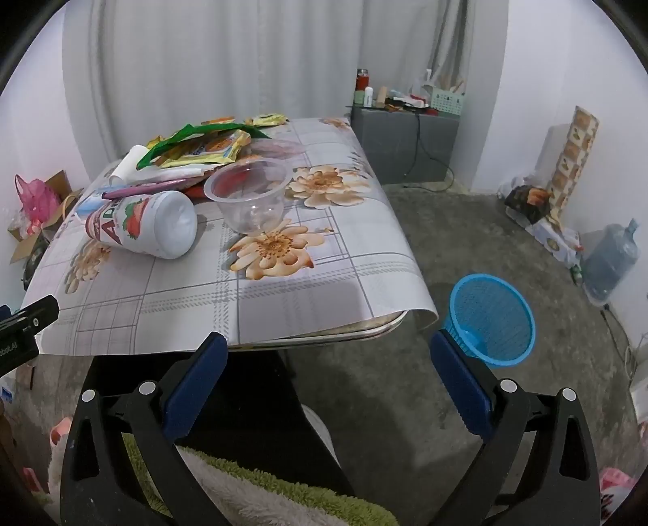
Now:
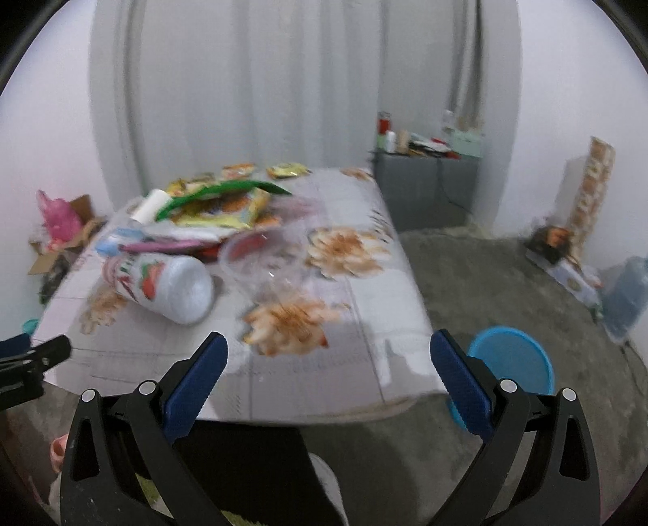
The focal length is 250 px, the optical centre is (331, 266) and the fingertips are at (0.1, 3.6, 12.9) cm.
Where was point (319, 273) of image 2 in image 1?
[302, 204]
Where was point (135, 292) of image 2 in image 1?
[120, 235]
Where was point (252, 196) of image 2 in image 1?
[234, 137]
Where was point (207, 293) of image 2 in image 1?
[193, 227]
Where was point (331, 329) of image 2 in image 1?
[316, 252]
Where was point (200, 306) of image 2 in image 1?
[186, 239]
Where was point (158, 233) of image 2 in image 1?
[140, 178]
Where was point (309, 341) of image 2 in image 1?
[294, 264]
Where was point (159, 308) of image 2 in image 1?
[144, 246]
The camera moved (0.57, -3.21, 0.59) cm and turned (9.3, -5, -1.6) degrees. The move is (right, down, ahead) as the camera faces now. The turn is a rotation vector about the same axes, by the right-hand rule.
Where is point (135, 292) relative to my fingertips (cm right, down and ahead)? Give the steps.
In image 1: (120, 235)
Lens distortion: too large to triangulate
Depth ≈ 19.0 cm
Right of the camera ≈ -19.3 cm
Down from the camera ≈ 2.6 cm
Offset = (right, down, depth) − fingertips = (-19.3, 2.6, 19.0) − (0.1, 3.6, 12.9) = (-19.4, -1.0, 6.1) cm
Is that point where the fingertips would close? no
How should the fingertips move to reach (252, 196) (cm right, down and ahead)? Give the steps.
In image 1: (234, 137)
Lens distortion: too large to triangulate
Depth ≈ 29.4 cm
Right of the camera ≈ -9.9 cm
Down from the camera ≈ -8.8 cm
Offset = (right, down, depth) − fingertips = (-9.9, -8.8, 29.4) − (0.1, 3.6, 12.9) = (-10.0, -12.4, 16.5) cm
Is that point where the fingertips would close? no
